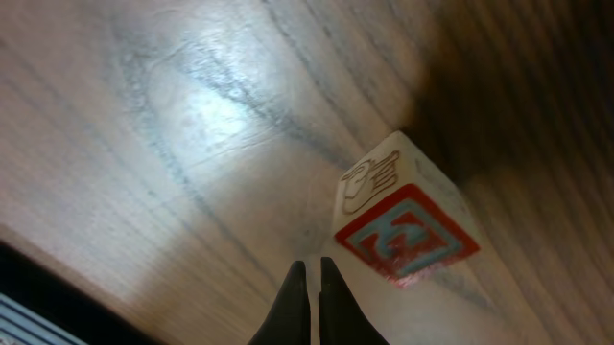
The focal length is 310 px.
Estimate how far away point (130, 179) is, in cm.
13.2
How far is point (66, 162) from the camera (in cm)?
13.4
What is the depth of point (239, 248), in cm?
14.3
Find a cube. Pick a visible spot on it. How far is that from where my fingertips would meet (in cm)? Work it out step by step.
Where the fingertips would meet: at (303, 285), depth ~ 9.5 cm
Cube: at (404, 223), depth ~ 7.9 cm
Ahead = object depth - fingertip depth = 7.9 - 9.5 = -1.6 cm
Right of the fingertips ~ 2.6 cm
Down from the fingertips ~ -2.1 cm
Straight-line distance = sqrt(ahead**2 + right**2 + down**2) = sqrt((-1.6)**2 + 2.6**2 + (-2.1)**2) = 3.7 cm
